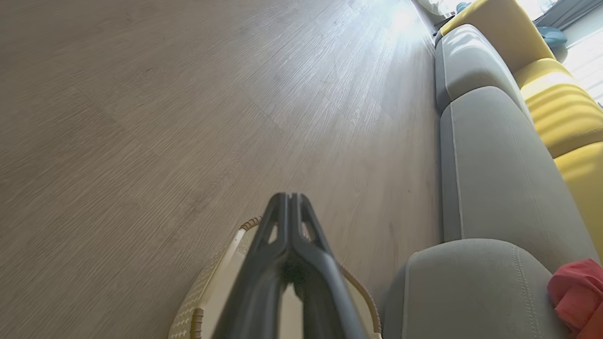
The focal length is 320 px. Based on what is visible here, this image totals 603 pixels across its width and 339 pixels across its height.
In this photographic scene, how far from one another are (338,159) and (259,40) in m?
0.454

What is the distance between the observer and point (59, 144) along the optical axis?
47.1cm

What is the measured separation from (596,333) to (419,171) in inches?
35.84

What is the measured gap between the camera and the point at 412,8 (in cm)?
318.7

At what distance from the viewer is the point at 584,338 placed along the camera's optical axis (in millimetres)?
452

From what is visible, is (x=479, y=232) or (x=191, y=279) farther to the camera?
(x=479, y=232)

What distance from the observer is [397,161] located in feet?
4.048

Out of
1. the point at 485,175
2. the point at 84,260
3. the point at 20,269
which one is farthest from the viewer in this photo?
the point at 485,175

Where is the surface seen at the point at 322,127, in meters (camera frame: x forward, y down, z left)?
(0.984, -0.131, -0.064)

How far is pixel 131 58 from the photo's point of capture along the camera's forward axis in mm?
633

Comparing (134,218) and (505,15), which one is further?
(505,15)

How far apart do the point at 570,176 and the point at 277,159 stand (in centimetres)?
163.0

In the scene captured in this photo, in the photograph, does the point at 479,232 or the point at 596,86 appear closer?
the point at 479,232

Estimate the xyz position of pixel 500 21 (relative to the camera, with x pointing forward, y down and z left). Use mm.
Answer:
(2577, -1243, -1668)

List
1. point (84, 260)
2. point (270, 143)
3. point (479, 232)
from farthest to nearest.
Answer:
point (479, 232) > point (270, 143) > point (84, 260)

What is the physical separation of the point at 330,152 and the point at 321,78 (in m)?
0.344

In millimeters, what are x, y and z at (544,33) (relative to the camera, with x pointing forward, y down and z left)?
(3132, -1401, -2488)

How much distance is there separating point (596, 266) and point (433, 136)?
3.976ft

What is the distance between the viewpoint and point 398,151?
4.211ft

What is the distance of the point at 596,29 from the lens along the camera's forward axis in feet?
9.461

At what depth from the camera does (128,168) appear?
1.718 feet

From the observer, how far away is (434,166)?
1.459 metres

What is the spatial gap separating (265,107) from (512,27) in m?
2.722
